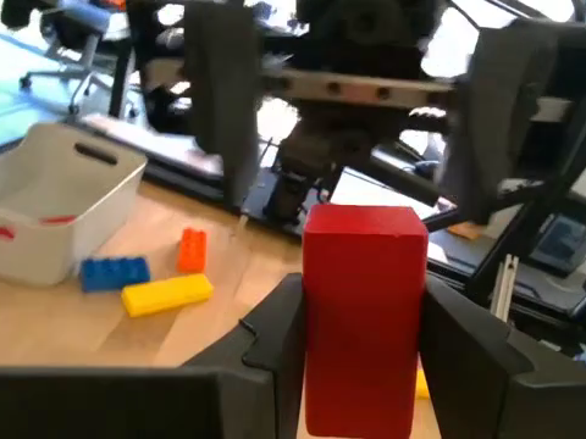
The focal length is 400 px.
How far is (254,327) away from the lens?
0.237 feet

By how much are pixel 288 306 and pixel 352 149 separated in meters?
0.132

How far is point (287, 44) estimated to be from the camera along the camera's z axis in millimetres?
166

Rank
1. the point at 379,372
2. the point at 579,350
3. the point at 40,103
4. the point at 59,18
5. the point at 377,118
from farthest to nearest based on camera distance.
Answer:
1. the point at 40,103
2. the point at 59,18
3. the point at 579,350
4. the point at 377,118
5. the point at 379,372

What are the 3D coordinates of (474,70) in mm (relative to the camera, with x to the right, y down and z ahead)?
(66, -54, 138)

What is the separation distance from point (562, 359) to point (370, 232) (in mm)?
49

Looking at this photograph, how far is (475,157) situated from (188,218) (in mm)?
521

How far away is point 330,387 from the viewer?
10.5 centimetres

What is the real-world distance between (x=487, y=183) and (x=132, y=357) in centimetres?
36.0

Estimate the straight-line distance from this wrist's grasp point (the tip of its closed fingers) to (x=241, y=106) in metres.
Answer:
0.085

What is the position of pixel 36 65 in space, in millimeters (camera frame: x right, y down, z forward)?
(-1968, -1187, 3187)

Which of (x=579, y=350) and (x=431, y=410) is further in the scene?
(x=579, y=350)

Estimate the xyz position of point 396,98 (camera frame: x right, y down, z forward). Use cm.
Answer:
(4.4, -5.2, 16.7)

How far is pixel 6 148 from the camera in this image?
53.2 cm

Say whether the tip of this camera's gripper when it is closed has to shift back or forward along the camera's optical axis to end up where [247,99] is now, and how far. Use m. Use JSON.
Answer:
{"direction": "forward", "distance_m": 0.040}

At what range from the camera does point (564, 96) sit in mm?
158

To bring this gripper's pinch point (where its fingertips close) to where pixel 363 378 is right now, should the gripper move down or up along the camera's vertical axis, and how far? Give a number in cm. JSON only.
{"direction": "down", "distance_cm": 2.3}

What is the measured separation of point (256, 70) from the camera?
5.88 inches

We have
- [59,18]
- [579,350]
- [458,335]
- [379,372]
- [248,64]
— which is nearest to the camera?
[458,335]

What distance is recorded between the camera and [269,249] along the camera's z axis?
0.602 metres

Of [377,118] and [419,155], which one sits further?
[419,155]

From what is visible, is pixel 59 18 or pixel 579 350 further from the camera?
pixel 59 18

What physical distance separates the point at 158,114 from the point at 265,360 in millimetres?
145

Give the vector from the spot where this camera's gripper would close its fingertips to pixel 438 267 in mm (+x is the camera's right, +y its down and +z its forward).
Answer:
(248, 68, 594)

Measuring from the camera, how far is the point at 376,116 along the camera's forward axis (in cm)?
17.9

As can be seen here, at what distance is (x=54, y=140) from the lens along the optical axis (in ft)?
1.678

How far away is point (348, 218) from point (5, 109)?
309.8cm
